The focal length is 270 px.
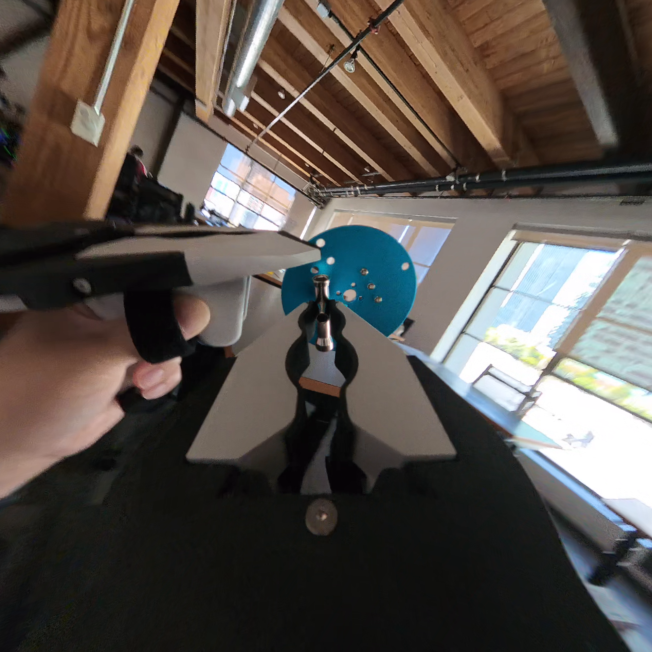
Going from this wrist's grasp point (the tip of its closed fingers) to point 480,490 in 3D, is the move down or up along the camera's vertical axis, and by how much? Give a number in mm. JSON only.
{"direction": "down", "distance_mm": 48}

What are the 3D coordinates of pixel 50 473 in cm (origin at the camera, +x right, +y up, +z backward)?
(-87.1, -46.7, -86.4)

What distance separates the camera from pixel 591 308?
3.043 meters

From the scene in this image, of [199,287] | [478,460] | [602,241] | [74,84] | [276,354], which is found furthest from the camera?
[602,241]

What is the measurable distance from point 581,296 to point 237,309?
4279mm

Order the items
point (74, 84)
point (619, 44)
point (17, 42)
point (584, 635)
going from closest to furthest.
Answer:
point (584, 635) → point (74, 84) → point (619, 44) → point (17, 42)

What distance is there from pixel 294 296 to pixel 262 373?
0.075 metres

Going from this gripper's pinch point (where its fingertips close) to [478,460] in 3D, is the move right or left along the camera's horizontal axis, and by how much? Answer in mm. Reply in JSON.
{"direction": "right", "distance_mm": 37}

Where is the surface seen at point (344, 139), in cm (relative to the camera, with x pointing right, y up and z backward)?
(32.3, 326.5, -477.8)

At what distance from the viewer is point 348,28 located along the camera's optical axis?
2700mm

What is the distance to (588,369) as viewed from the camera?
2913 mm

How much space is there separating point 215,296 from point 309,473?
1028mm

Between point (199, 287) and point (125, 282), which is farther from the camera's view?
point (199, 287)

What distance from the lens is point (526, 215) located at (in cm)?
365.9

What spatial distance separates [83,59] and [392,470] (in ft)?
6.111

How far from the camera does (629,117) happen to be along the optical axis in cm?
220.7

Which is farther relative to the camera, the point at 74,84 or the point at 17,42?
the point at 17,42

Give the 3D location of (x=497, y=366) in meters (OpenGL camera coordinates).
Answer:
(2.328, -0.545, -3.703)

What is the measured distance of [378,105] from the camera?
3548mm

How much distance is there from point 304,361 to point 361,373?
28 millimetres

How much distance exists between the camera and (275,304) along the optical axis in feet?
4.394

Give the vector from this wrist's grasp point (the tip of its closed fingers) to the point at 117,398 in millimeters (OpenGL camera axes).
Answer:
(-124, -57, -12)

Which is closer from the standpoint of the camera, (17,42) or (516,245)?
(516,245)

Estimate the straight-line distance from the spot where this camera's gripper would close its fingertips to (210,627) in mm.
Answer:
128

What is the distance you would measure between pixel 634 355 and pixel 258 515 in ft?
13.185

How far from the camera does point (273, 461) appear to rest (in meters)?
0.069

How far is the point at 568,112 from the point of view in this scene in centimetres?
265.4
